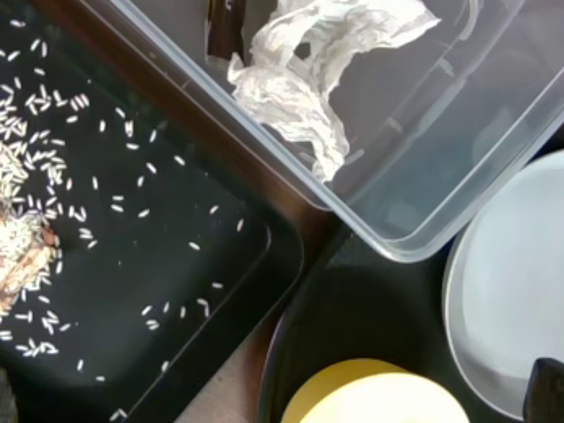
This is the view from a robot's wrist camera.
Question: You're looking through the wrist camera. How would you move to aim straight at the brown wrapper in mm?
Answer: 24 left, then 45 up

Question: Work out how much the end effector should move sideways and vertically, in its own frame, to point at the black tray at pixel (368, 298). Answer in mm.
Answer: 58 right, then 129 down

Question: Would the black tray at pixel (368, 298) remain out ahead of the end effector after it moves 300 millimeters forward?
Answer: no

